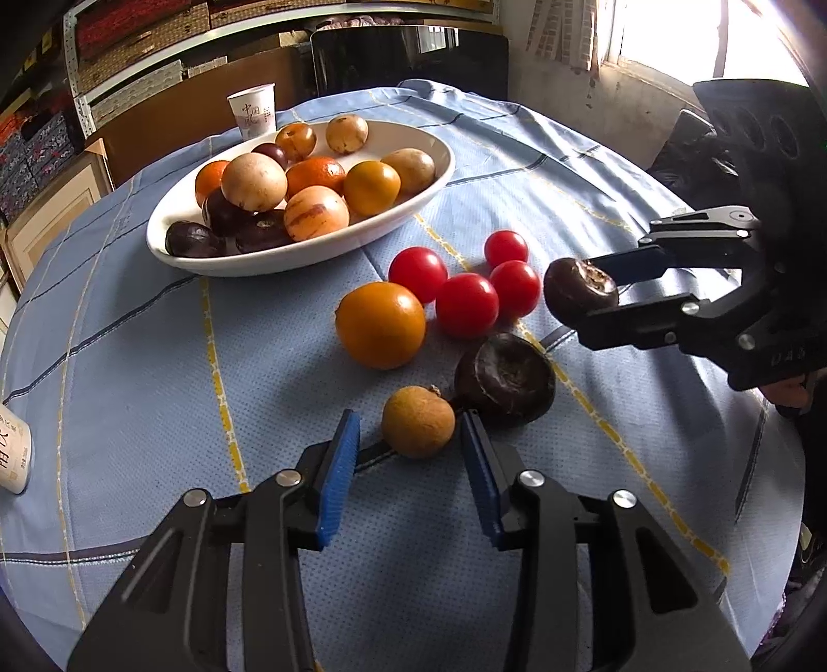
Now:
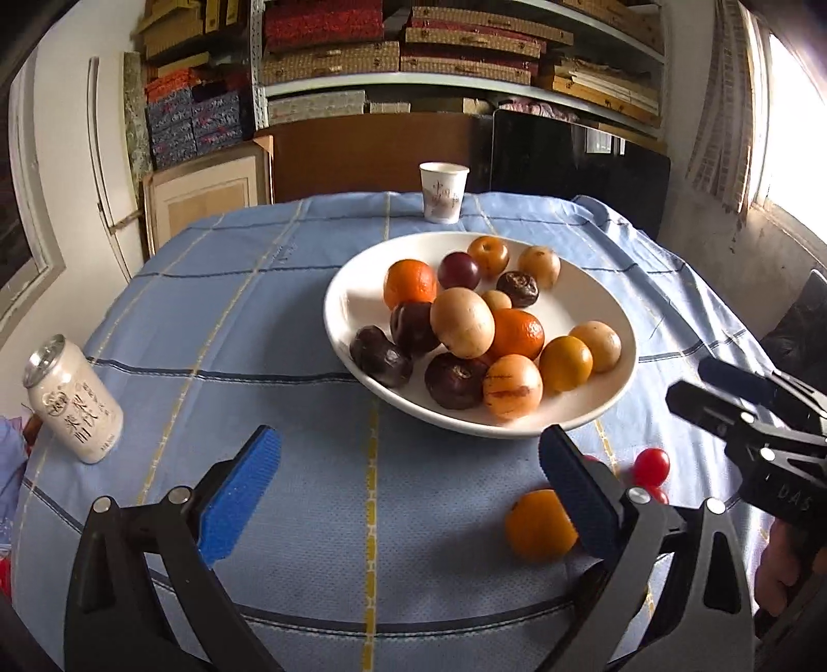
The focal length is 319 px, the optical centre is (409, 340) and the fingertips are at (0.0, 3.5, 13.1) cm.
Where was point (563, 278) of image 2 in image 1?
[373, 135]
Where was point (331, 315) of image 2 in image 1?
[152, 234]
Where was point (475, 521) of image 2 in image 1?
[316, 352]
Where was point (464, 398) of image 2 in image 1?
[271, 242]
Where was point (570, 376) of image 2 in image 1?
[375, 193]
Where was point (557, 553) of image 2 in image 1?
[406, 345]
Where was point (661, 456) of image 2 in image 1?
[511, 237]
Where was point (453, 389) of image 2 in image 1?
[259, 239]
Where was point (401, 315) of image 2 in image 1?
[206, 205]
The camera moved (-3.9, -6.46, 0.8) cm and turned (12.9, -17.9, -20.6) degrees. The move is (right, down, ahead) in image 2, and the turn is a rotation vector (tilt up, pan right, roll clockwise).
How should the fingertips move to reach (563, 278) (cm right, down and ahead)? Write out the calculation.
Match in image 1: (373, 135)
Lens distortion: too large to triangulate
Depth by eye: about 29.9 cm
Right of the camera: about 16.0 cm
Down from the camera: about -6.5 cm
From the fingertips = (right, down, depth) - fingertips = (16.0, -6.5, 29.9) - (0.0, 3.5, 13.1) = (16.0, -10.0, 16.8) cm
Between the fingers? no
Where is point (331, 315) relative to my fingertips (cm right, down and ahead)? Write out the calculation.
Match in image 1: (152, 234)
Lens distortion: too large to triangulate
Depth by eye: about 22.0 cm
Right of the camera = (x - centre x) * depth / focal length = (331 - 409) * 22.0 / 319 = -5.4 cm
Down from the camera = (y - centre y) * depth / focal length = (315 - 340) * 22.0 / 319 = -1.7 cm
From the fingertips = (right, down, depth) - fingertips = (-5.4, -1.7, 22.0) - (0.0, 3.5, 13.1) = (-5.4, -5.2, 8.9) cm
Between the fingers? no
